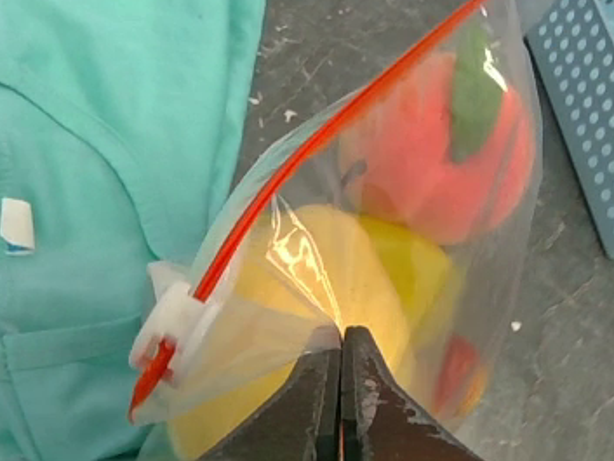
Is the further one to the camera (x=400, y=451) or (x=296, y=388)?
(x=296, y=388)

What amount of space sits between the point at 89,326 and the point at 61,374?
2.3 cm

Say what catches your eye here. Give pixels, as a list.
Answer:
- zip-top bag (289, 244)

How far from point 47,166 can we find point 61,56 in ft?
0.223

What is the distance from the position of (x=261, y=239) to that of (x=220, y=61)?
0.258 m

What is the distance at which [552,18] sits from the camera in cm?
55.5

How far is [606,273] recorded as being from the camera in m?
0.490

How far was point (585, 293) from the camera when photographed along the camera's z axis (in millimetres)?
473

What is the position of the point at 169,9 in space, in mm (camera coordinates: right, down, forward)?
(-83, -135, 425)

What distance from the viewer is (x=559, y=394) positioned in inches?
16.61

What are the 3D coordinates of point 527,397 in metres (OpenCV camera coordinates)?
(0.138, 0.104, 0.413)

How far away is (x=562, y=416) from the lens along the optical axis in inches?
16.33

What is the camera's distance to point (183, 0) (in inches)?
16.84

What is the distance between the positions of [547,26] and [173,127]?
0.348 m

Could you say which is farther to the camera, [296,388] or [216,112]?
[216,112]

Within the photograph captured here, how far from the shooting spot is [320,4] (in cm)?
51.7

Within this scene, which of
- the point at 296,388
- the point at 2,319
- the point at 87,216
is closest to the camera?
the point at 296,388

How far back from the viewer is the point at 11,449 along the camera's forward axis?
0.269m
